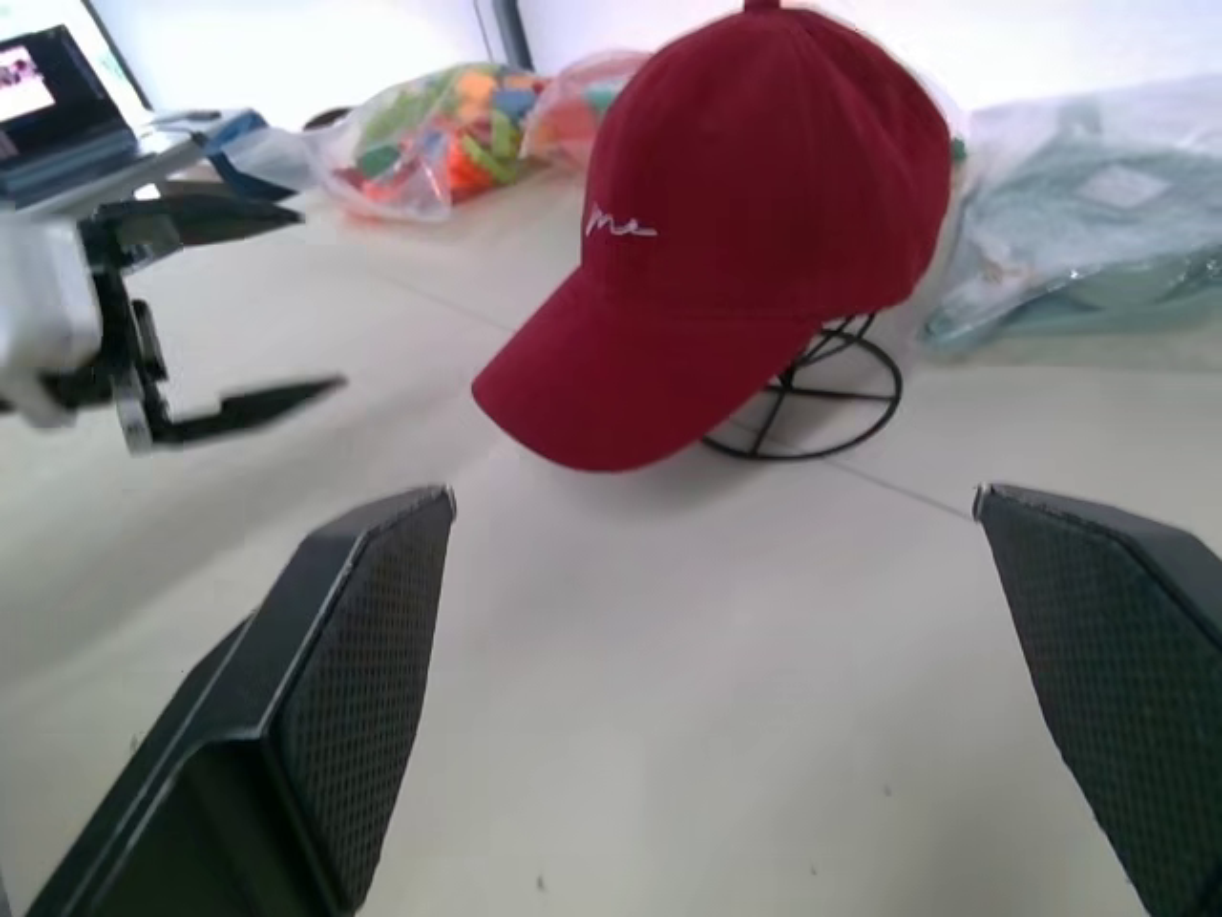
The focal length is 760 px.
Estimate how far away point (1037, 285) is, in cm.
40.5
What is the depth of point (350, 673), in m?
0.07
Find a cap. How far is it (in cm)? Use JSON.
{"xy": [770, 180], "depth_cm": 31.5}
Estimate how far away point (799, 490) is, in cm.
38.0
